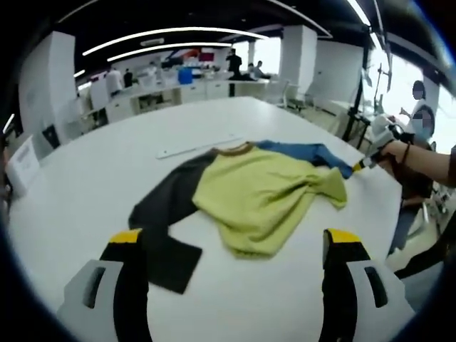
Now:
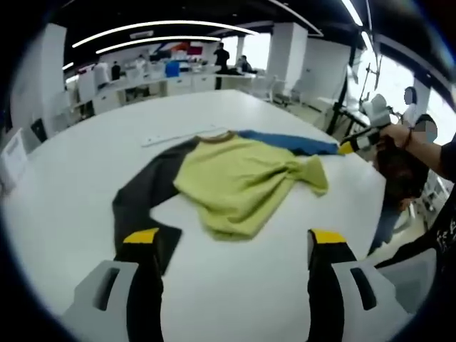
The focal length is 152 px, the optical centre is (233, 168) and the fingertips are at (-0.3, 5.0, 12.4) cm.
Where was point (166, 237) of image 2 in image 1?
[186, 256]
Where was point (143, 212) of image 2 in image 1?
[161, 230]
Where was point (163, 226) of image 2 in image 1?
[183, 245]
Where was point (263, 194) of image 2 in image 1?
[284, 210]
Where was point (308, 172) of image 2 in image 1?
[328, 185]
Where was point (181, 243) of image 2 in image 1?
[201, 262]
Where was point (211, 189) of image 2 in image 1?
[231, 206]
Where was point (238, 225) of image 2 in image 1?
[259, 244]
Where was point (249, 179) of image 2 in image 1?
[270, 195]
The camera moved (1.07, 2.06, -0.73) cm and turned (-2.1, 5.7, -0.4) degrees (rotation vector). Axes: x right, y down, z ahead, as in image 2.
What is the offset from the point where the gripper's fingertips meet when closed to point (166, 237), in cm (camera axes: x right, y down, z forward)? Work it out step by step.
Match in image 1: (186, 256)
Lens distortion: too large to triangulate
Estimated depth ≈ 20.4 cm
Right of the camera ≈ -10.6 cm
Down from the camera ≈ 10.9 cm
From the fingertips = (right, down, depth) - fingertips = (-10.6, 10.9, 20.4) - (-0.3, 5.0, 12.4) = (-10.3, 5.9, 8.0) cm
Would the fingertips close on that exact spot? no
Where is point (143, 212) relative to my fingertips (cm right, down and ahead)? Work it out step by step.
Match in image 1: (161, 230)
Lens distortion: too large to triangulate
Estimated depth ≈ 22.5 cm
Right of the camera ≈ -15.9 cm
Down from the camera ≈ 7.8 cm
From the fingertips = (right, down, depth) - fingertips = (-15.9, 7.8, 22.5) - (-0.3, 5.0, 12.4) = (-15.6, 2.8, 10.1) cm
Would the fingertips close on that exact spot? no
